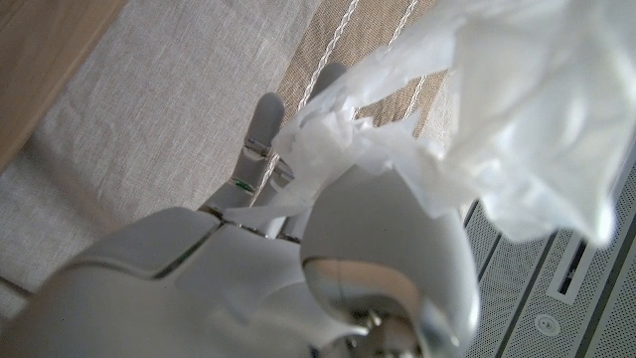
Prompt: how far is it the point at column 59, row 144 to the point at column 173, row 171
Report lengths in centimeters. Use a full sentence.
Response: In the real scene, the point at column 59, row 144 and the point at column 173, row 171 are separated by 14.9 cm, point to point.

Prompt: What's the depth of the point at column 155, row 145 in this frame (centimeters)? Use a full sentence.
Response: The point at column 155, row 145 has a depth from the camera of 36.3 cm.

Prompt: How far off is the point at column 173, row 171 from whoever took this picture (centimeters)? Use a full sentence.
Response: In camera coordinates, the point at column 173, row 171 has a depth of 37.4 cm.

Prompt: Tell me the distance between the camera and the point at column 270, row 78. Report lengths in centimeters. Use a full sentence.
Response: From where the picture was taken, the point at column 270, row 78 is about 41.6 cm away.

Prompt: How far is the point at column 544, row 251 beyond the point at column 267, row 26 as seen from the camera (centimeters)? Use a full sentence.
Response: Behind the point at column 267, row 26, at a greater camera distance, sits the point at column 544, row 251, by 58.6 cm.

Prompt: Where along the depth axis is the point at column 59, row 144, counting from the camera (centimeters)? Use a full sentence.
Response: The image puts the point at column 59, row 144 at a depth of 32.7 cm.

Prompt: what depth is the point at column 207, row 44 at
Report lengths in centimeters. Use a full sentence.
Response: Measured from the camera, the point at column 207, row 44 is 37.7 cm away.

